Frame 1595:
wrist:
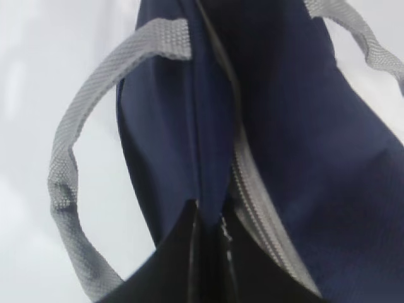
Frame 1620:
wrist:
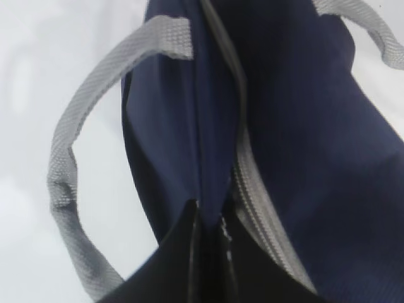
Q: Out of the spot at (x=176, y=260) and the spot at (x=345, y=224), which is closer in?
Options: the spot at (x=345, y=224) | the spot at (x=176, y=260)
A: the spot at (x=176, y=260)
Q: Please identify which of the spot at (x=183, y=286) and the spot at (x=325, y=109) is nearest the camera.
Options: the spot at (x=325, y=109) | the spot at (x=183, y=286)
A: the spot at (x=183, y=286)
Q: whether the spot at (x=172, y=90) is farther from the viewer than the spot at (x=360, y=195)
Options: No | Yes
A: No
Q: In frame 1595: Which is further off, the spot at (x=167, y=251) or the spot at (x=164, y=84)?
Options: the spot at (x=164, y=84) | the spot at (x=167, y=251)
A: the spot at (x=164, y=84)
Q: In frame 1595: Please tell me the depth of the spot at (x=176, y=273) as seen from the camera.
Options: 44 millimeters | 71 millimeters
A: 71 millimeters
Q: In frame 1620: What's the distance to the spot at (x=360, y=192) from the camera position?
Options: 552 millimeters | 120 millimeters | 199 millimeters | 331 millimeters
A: 199 millimeters
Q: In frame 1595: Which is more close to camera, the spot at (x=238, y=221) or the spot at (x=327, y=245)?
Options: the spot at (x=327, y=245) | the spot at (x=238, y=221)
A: the spot at (x=238, y=221)
